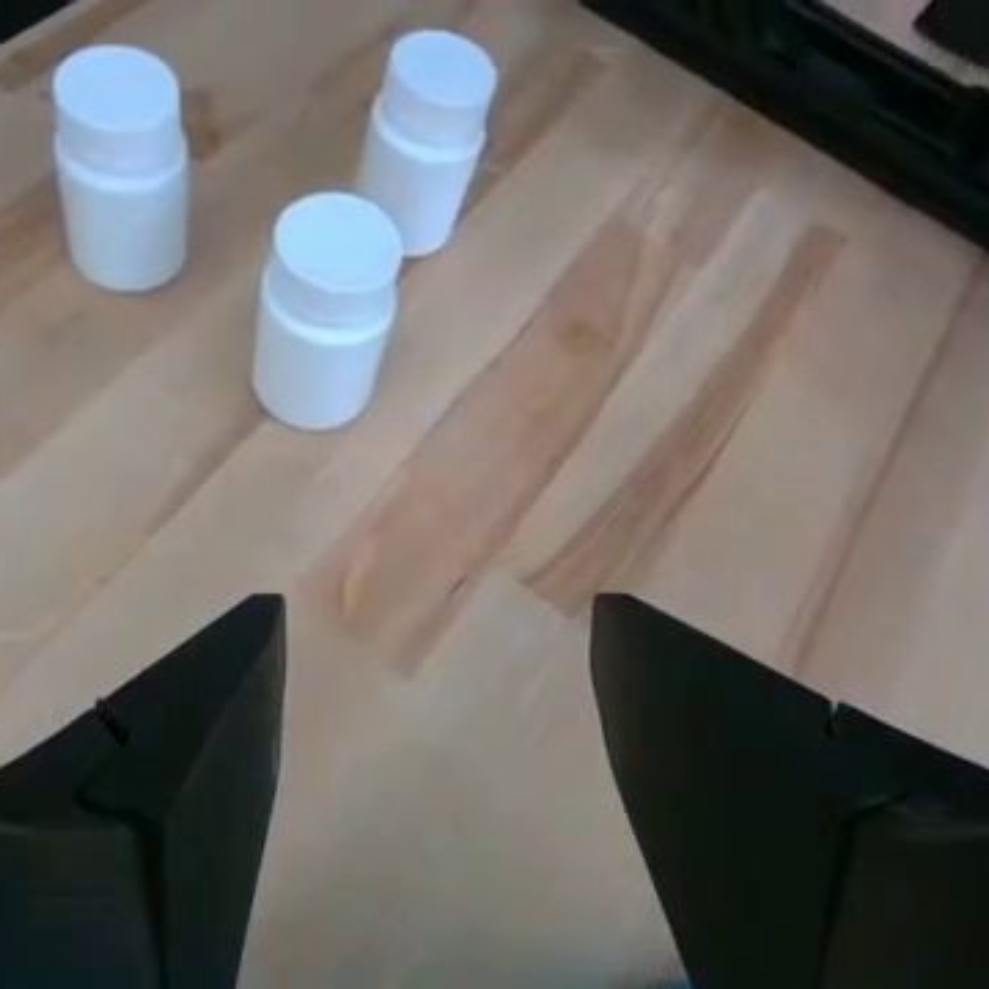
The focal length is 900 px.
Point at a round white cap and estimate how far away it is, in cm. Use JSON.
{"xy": [119, 97], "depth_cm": 25.5}
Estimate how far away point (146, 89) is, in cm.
25.8
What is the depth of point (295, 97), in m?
0.370
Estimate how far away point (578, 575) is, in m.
0.292
